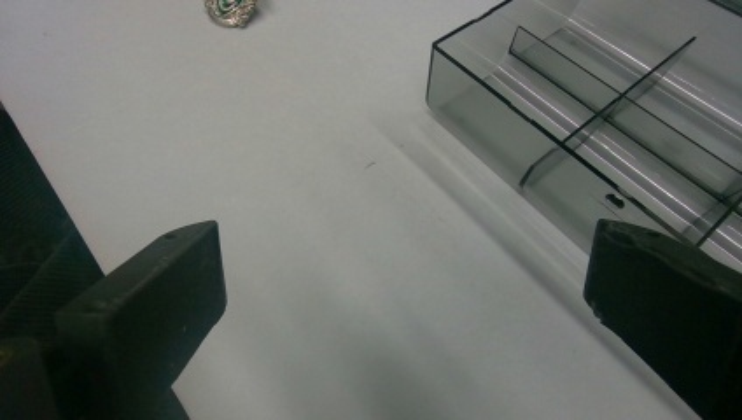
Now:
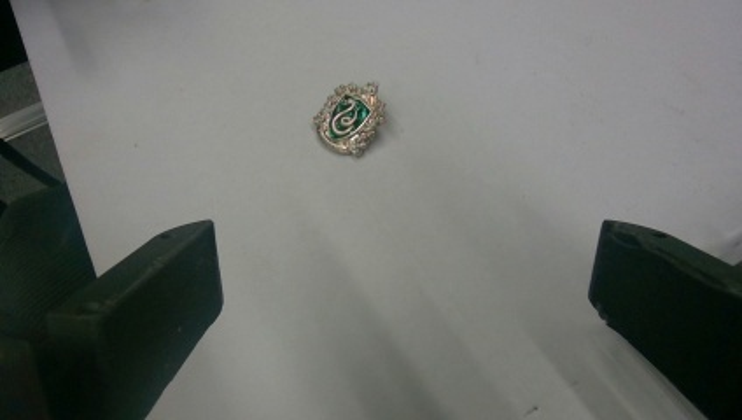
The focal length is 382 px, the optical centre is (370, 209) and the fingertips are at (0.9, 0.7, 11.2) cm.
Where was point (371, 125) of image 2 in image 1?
[250, 1]
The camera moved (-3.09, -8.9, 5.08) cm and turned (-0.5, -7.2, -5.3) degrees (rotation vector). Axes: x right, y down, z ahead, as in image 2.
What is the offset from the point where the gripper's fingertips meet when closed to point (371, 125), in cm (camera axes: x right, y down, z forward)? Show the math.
In image 1: (250, 1)
Lens distortion: small
With the camera's turn undone = (250, 1) rotated by (0.5, 7.2, 5.3) degrees = (320, -5)
Parallax in y = -5 - 125 = -130 px
Pixels from centre = -5 - 209 = -214 px
Depth = (focal length · move down - pixels from centre · move ahead) / parallax = (382 · (-8.9) - (-214) · 5.08) / (-130) = (-3399.8 - (-1087.12)) / (-130) = -2312.68 / (-130) = 17.8 cm
Right of the camera = (x - centre x) · depth / focal length = (371 - 370) · 17.8 / 382 = 0.0 cm
Down from the camera = (y - centre y) · depth / focal length = (125 - 209) · 17.8 / 382 = -3.9 cm
From the fingertips = (right, down, depth) - fingertips = (0.0, -3.9, 17.8) - (0.9, 0.7, 11.2) = (-0.9, -4.6, 6.6) cm
If I closed now, would that point be between the fingertips? no
